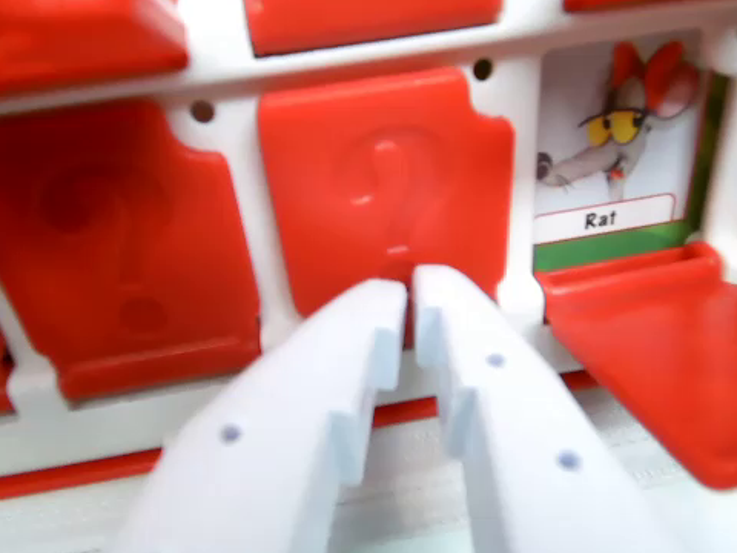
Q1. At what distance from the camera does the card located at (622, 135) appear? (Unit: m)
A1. 0.073

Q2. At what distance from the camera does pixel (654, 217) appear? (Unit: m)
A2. 0.081

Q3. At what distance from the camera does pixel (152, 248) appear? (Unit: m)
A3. 0.062

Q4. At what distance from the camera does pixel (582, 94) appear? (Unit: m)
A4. 0.069

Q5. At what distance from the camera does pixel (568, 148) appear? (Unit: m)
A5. 0.073

